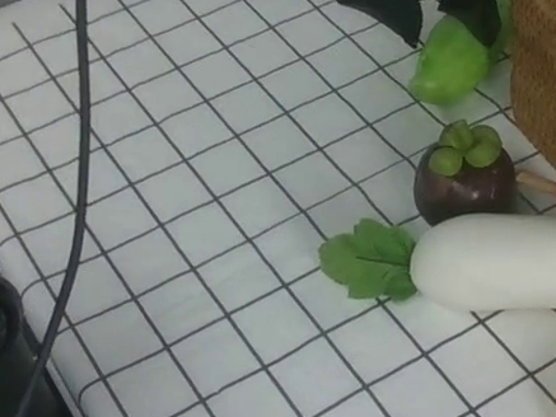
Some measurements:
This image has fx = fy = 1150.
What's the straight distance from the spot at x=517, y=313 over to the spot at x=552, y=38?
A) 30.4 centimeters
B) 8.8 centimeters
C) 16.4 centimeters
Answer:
C)
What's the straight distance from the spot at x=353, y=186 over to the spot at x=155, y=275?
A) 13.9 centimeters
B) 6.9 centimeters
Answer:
A)
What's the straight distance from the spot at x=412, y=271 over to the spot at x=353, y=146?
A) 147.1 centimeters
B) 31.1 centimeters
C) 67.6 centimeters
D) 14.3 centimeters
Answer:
D)
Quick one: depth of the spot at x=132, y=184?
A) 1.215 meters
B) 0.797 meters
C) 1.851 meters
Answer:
B)
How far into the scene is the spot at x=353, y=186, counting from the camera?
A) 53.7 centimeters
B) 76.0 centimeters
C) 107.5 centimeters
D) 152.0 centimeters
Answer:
B)
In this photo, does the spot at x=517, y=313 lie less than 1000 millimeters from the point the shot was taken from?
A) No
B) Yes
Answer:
B)
